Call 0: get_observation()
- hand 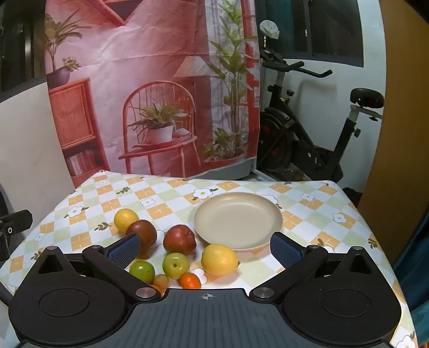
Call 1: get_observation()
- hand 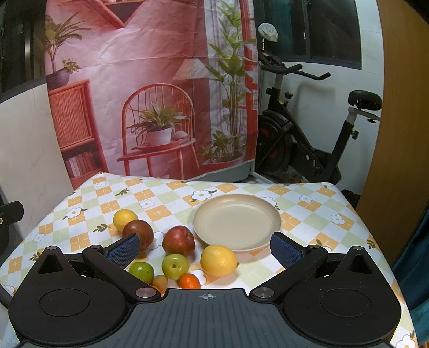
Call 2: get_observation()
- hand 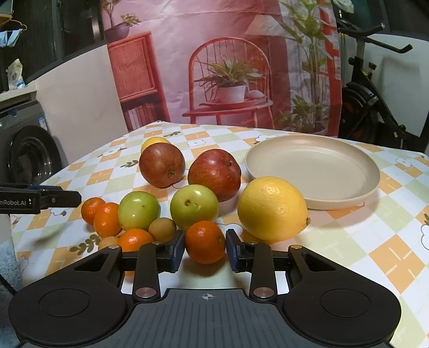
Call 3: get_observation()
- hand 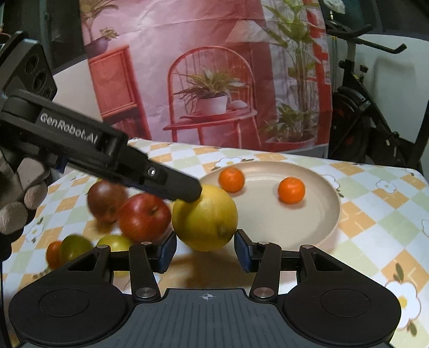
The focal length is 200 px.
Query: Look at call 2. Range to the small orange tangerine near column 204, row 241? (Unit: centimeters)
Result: 13.2
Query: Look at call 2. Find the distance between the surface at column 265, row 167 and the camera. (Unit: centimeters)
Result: 28.2
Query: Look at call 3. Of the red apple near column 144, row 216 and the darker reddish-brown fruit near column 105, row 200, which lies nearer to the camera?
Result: red apple
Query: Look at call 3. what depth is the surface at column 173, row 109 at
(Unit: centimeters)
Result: 87.0
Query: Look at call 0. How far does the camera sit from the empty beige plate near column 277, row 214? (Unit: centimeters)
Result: 43.5
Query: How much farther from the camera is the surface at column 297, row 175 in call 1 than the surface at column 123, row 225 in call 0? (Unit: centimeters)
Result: 109.7
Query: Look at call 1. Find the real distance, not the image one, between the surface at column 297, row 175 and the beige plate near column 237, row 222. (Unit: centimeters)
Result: 126.7
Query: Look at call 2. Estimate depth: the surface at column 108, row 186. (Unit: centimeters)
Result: 32.5
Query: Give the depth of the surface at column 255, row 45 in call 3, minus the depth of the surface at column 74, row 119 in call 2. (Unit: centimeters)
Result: -30.6
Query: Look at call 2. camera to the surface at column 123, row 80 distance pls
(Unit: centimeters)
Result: 76.5
